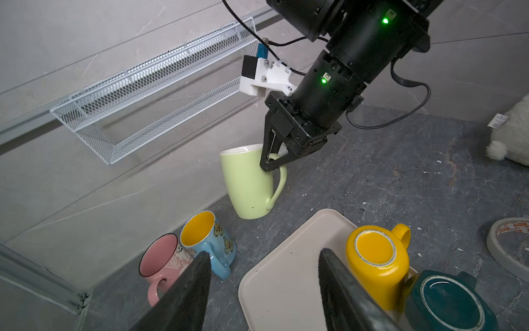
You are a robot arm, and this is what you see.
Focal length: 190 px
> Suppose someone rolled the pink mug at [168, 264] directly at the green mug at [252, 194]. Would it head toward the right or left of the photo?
Right
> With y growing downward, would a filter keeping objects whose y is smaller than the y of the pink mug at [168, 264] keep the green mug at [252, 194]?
Yes
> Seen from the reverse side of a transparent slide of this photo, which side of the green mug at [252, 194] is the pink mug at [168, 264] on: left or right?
Right
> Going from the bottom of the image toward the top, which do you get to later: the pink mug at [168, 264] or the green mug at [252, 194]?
The green mug
